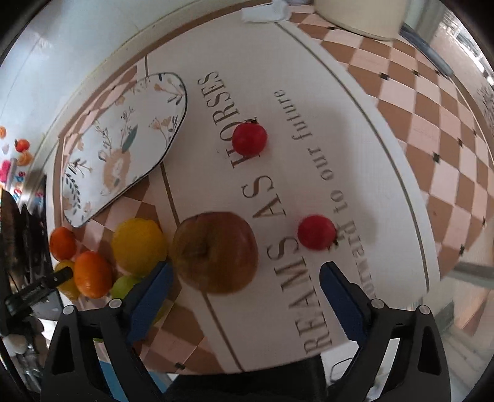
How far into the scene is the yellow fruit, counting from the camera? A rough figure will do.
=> The yellow fruit lies at roughly 0.15 m from the camera.
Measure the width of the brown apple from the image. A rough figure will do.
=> A gripper closing on the brown apple needs an opening of about 0.06 m.
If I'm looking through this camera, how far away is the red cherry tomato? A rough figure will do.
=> In this image, the depth of the red cherry tomato is roughly 0.14 m.
